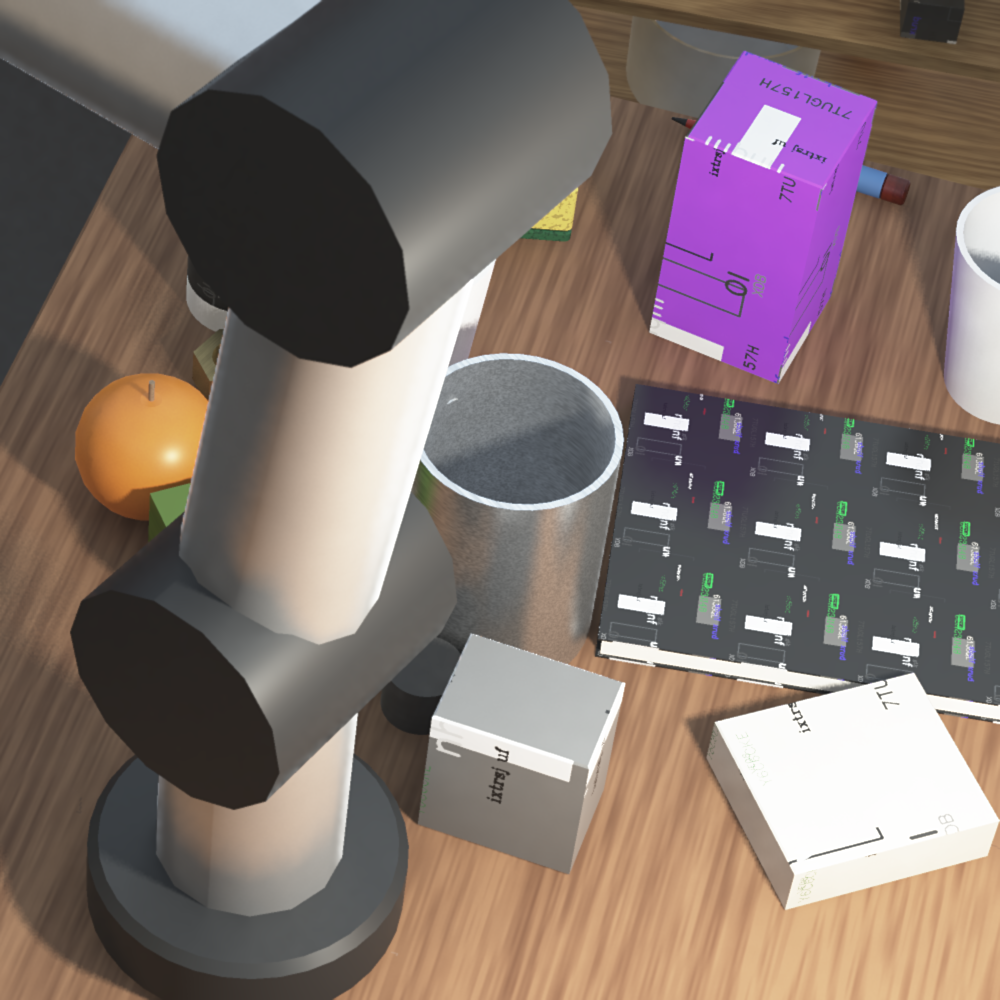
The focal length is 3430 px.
How far apart are pixel (517,489) and the box near (851,790) in real space, point to point? A rough figure will do. Say it as you would aloud. Nineteen centimetres.
How far apart are the mug near (521,458) and pixel (80,638) in real space, point to point? A rough figure will do. Say it as you would aloud. Twenty-nine centimetres.
How far apart are pixel (86,26) and pixel (909,460) in real space, point to point? A rough figure will do. Say it as you would aloud. Fifty-seven centimetres.
How far apart are pixel (213,166) and pixel (986,852) in real space, point to point? A rough figure will do. Say it as you would aloud. Fifty-three centimetres.
